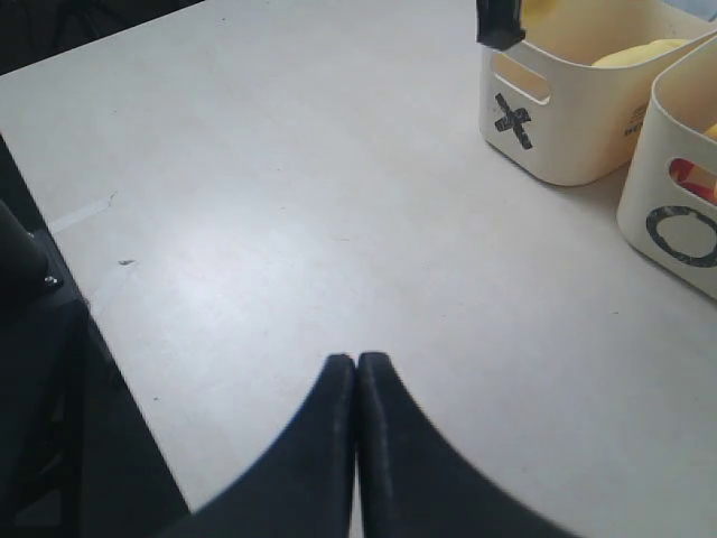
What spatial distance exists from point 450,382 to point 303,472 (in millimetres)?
379

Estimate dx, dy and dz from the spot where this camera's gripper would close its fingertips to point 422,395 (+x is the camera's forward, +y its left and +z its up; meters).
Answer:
(0.309, -0.052, -0.084)

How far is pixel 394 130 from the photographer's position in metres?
0.658

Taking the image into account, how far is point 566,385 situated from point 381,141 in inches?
13.57

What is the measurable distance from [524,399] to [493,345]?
5.0 cm

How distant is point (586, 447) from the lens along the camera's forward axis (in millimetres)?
393

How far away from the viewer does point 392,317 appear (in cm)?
48.0

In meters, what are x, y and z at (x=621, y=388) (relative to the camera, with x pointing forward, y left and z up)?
(0.421, -0.200, -0.108)

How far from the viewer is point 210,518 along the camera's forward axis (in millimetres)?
62

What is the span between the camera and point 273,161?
2.095 ft

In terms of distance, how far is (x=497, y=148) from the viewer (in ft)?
1.993

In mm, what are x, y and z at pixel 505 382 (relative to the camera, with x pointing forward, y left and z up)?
(431, -116, -106)

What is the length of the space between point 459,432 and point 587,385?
0.349 ft

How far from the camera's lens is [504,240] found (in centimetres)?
52.9

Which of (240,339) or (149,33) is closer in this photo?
(240,339)

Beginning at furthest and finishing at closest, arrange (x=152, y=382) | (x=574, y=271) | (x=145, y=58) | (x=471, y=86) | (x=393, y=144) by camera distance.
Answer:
(x=145, y=58) > (x=471, y=86) > (x=393, y=144) > (x=574, y=271) > (x=152, y=382)

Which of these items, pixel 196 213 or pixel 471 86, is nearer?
pixel 196 213

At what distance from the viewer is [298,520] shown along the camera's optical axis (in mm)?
61

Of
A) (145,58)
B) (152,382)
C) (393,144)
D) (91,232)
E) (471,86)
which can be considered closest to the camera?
(152,382)

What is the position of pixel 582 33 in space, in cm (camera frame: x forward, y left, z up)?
(67.5, -27.2, 25.8)

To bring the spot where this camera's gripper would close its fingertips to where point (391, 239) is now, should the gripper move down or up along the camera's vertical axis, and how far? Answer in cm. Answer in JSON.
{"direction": "up", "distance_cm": 3.8}

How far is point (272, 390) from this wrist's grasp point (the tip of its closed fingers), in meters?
0.340

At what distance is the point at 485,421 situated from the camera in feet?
1.351

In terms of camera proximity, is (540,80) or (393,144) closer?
(540,80)

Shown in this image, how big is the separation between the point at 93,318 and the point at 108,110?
0.349m

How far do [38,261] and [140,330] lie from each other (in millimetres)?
126

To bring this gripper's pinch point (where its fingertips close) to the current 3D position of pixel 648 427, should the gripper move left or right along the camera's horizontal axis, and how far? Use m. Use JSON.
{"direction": "right", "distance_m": 0.209}
